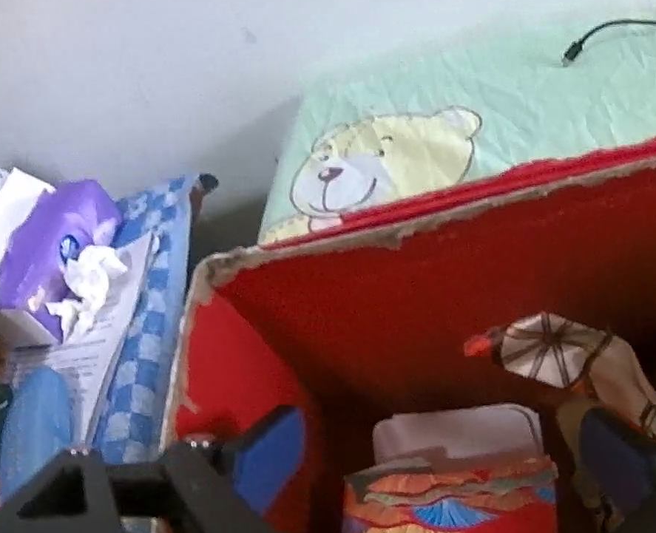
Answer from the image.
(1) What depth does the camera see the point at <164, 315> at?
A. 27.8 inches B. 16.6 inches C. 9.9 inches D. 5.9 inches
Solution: B
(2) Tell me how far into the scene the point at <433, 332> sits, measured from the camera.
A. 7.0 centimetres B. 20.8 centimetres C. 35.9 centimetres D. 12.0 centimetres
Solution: B
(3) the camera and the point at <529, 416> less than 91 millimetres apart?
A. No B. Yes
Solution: A
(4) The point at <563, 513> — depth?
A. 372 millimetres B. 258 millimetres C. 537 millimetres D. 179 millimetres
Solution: D
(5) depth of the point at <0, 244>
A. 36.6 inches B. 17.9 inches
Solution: B
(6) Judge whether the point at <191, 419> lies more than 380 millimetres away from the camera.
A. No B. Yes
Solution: A
